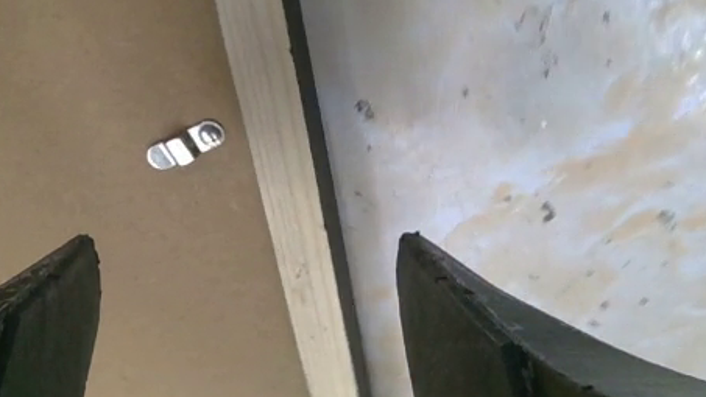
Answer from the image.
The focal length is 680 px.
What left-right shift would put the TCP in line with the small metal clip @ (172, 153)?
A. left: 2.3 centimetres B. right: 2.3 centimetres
A
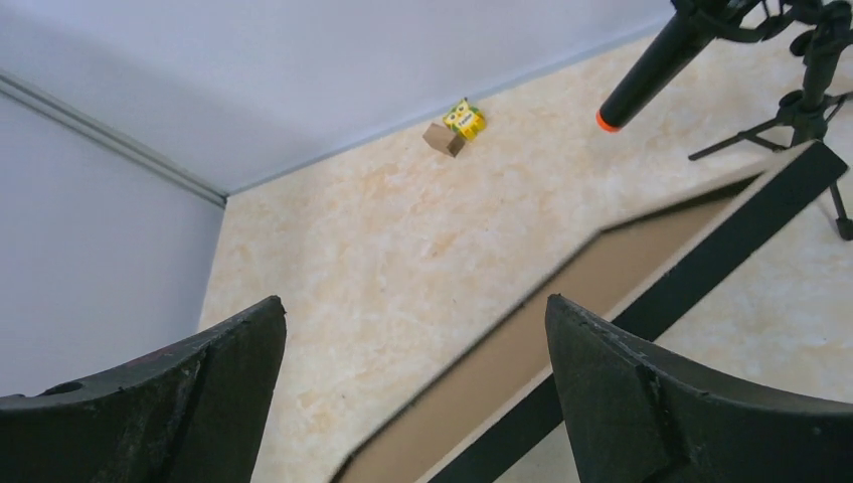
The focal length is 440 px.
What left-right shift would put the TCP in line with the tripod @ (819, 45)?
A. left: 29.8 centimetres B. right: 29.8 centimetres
B
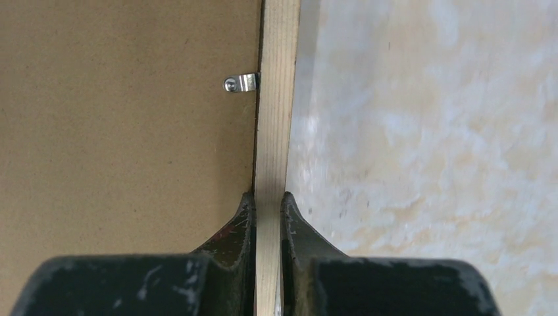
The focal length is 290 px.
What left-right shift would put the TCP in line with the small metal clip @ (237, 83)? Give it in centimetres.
left: 1.6 centimetres
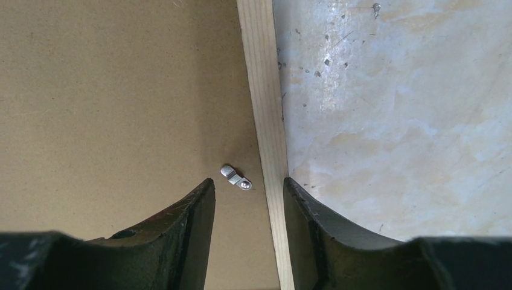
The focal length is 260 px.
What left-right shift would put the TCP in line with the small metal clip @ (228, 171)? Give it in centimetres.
left: 1.3 centimetres
